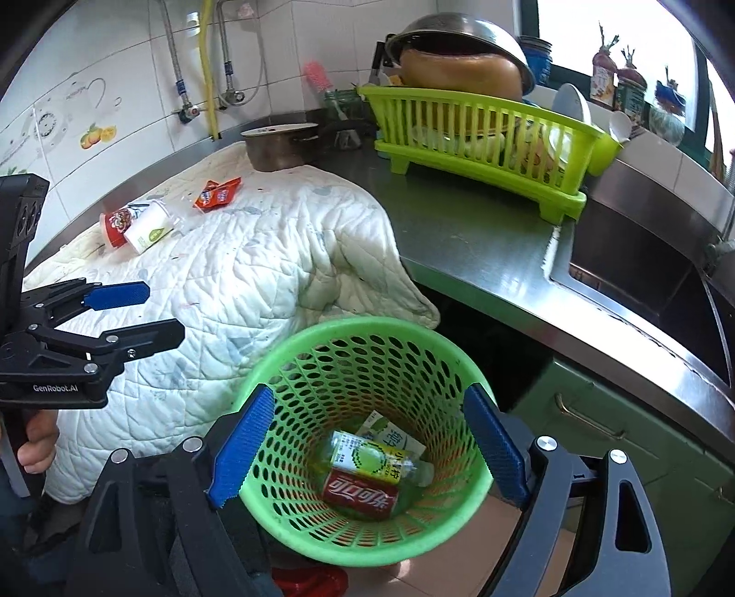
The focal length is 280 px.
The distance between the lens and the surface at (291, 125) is 0.61 meters.
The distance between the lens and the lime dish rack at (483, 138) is 0.36 meters.
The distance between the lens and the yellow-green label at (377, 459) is 0.35 meters.
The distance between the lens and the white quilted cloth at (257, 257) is 0.32 meters.
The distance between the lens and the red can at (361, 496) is 0.35 meters.
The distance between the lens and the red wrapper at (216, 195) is 0.44 meters.
